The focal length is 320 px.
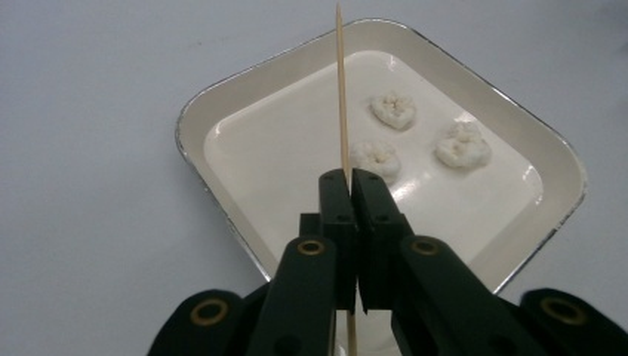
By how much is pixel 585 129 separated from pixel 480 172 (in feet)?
0.263

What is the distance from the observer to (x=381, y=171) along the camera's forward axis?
148 mm

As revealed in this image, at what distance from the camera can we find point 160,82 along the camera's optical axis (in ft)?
0.615

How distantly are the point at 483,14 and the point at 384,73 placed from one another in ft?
0.365

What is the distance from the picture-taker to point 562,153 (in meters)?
0.154

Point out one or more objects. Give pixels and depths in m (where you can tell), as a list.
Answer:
- white rectangular tray (193, 117): 0.155 m
- thin wooden skewer (341, 89)

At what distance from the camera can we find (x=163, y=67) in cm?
19.4

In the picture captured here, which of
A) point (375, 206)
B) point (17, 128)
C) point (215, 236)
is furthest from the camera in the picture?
point (17, 128)

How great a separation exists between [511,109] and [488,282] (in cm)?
9.2

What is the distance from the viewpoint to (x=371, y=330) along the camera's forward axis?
0.121 m

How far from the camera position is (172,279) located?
131 mm

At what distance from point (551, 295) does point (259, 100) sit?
0.513ft

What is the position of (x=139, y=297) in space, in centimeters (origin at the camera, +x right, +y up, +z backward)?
(-6.9, -4.7, -12.7)

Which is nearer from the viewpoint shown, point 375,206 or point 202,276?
point 375,206

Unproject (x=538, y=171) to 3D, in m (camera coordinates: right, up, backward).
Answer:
(0.114, 0.004, -0.163)

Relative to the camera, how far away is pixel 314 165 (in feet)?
0.524

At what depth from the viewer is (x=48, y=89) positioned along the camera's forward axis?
181 millimetres

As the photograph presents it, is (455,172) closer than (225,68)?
Yes
